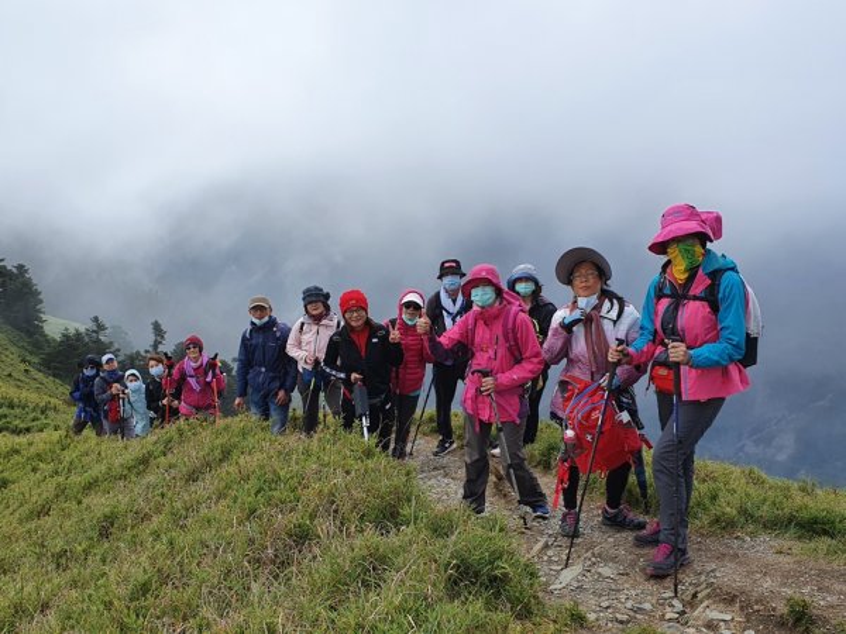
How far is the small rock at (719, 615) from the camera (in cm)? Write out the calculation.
Edges: (705, 613), (732, 618)
Actual size ≈ 20.8 cm
Size in pixels = sqrt((732 - 705)^2 + (618 - 613)^2) = 27 px
Focal length ≈ 570 px
Distance = focal length * actual size / size in pixels = 570 * 20.8 / 27 = 439.1 cm
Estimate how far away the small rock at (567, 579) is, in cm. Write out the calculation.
Edges: (580, 564), (553, 591)
Actual size ≈ 33.8 cm
Size in pixels = sqrt((580 - 553)^2 + (591 - 564)^2) = 38 px
Distance = focal length * actual size / size in pixels = 570 * 33.8 / 38 = 507.0 cm
